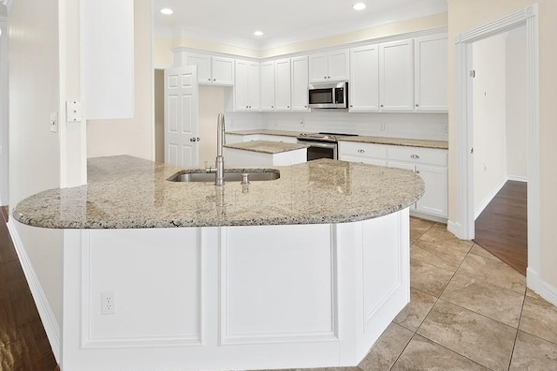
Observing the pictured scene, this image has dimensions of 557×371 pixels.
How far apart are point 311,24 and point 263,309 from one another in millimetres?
4972

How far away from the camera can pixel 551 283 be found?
8.36ft

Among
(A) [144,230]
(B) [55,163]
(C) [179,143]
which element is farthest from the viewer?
(C) [179,143]

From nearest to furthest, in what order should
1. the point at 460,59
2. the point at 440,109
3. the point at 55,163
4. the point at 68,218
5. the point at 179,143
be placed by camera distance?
the point at 68,218, the point at 55,163, the point at 460,59, the point at 440,109, the point at 179,143

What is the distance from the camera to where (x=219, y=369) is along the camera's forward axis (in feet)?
6.08

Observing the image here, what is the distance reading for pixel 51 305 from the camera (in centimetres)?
218

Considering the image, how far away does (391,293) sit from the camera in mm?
2275

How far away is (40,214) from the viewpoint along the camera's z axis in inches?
60.9

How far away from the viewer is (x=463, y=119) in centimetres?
369

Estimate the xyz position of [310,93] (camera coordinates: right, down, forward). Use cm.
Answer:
(52, -149, 605)

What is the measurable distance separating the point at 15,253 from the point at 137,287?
8.79 feet

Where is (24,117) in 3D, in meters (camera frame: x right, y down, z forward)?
(-2.14, -0.57, 3.20)

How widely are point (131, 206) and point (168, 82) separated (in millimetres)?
4333

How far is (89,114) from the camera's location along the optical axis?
207 cm

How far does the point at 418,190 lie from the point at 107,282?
162 cm

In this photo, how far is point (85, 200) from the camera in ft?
5.89

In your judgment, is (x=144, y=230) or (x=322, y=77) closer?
(x=144, y=230)

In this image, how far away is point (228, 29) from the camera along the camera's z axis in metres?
5.98

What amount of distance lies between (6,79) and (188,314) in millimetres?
4603

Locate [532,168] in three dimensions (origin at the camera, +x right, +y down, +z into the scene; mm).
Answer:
(1837, -125, 2680)

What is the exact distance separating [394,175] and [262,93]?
16.3 ft

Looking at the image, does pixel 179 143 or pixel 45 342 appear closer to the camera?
pixel 45 342

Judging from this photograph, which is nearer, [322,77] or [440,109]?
[440,109]
